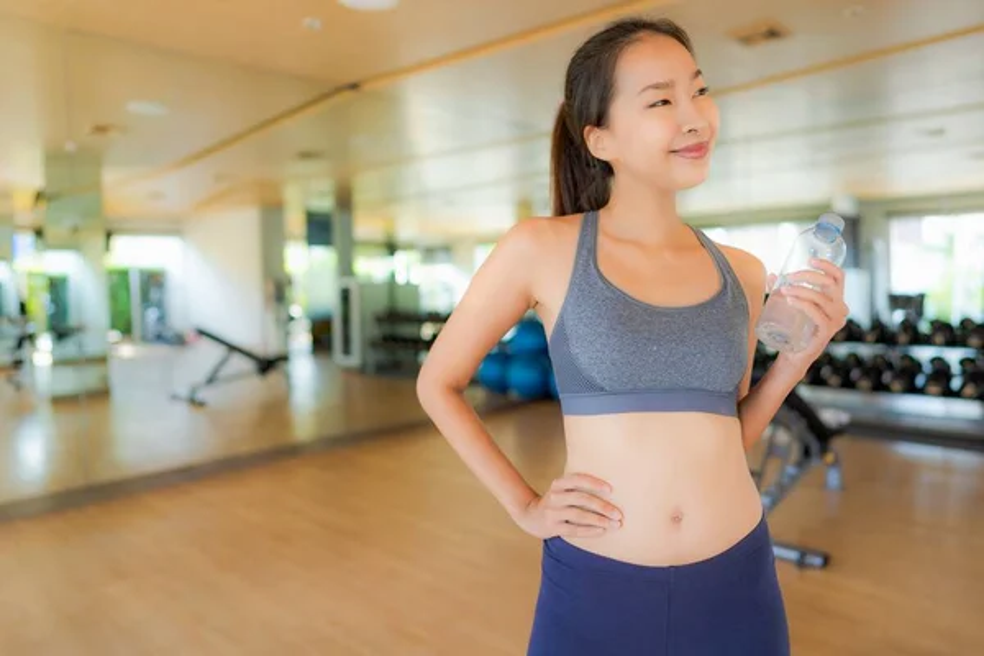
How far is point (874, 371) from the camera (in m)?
5.539
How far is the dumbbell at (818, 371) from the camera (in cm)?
577.7
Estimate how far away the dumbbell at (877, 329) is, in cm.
574.6
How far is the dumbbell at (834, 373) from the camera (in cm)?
569.9
